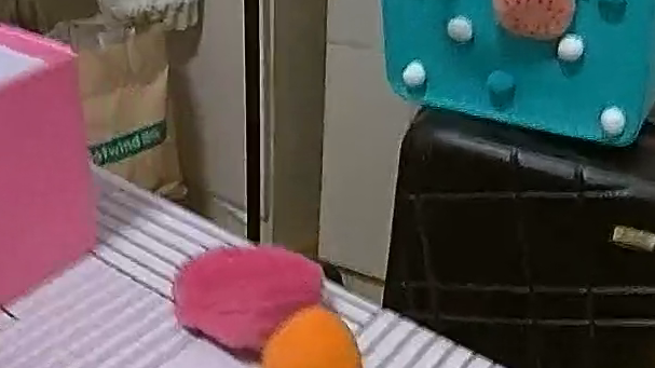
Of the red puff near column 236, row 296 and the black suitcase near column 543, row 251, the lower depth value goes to the red puff.
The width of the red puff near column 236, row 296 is 4 centimetres.
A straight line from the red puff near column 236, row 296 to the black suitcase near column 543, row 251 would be 57 centimetres long.
